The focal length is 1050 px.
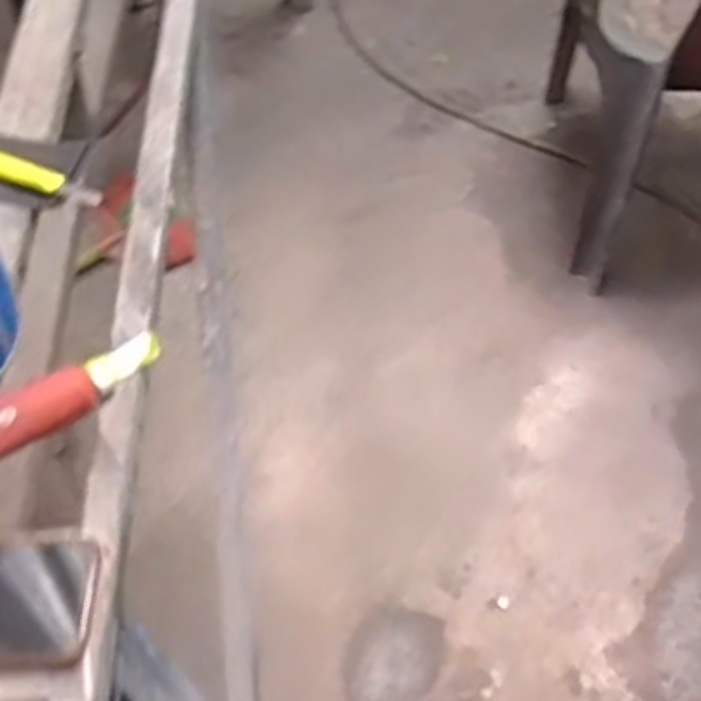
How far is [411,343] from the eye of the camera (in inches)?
67.24

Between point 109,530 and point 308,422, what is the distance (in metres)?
0.959

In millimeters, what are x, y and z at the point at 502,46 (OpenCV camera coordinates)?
(327, -656, 2201)

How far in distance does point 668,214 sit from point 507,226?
0.310 meters

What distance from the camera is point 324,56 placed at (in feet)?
7.168

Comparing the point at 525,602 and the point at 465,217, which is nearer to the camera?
the point at 525,602

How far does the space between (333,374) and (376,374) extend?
0.069m

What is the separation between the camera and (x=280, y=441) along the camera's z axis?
1.627 m

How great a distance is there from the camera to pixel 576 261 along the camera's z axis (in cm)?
178.0

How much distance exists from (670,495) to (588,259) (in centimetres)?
41.1

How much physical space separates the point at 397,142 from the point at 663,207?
54.1cm

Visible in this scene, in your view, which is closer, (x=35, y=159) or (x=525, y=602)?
(x=35, y=159)

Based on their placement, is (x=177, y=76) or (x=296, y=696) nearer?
(x=177, y=76)

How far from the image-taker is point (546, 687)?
142.7 cm

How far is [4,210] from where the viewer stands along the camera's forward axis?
83.5cm

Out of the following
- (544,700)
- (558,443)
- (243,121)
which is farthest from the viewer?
(243,121)

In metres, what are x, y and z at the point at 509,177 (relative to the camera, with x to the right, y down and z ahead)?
(0.299, -0.325, 1.940)

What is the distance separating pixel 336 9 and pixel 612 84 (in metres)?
0.882

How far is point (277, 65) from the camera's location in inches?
85.08

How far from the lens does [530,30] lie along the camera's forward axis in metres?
2.226

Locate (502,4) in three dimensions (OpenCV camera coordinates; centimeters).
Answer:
(34.7, -79.3, 232.7)

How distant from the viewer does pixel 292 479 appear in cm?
159.6

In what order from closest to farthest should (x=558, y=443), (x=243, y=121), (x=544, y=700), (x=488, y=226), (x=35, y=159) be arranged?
(x=35, y=159) → (x=544, y=700) → (x=558, y=443) → (x=488, y=226) → (x=243, y=121)
